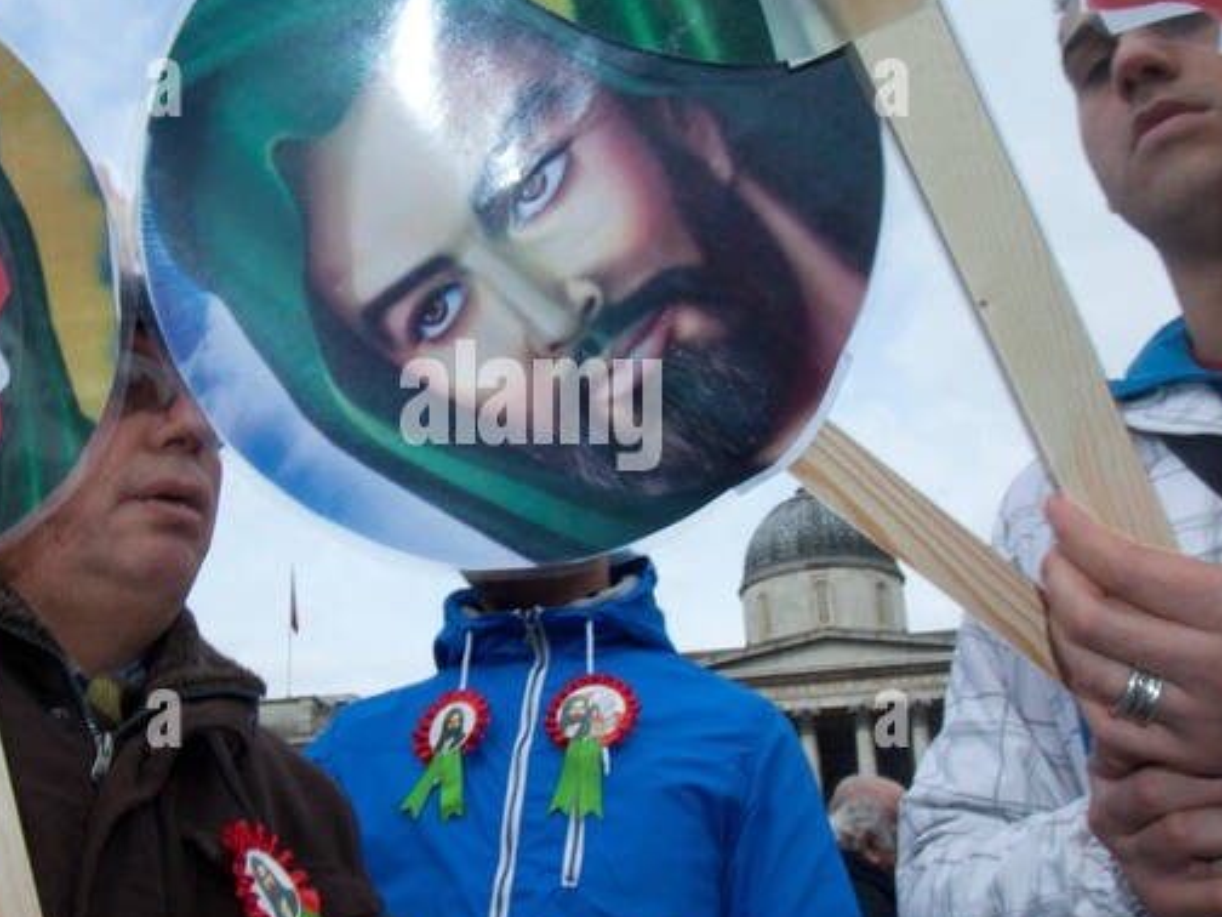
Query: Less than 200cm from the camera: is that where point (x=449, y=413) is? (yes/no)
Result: Yes
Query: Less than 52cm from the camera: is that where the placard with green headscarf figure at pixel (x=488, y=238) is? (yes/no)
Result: No
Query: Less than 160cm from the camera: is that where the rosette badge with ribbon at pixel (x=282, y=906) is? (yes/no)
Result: Yes
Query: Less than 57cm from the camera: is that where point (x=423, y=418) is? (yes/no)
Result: No
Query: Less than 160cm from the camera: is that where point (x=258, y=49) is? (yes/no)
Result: Yes
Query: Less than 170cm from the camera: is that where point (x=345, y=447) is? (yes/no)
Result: Yes
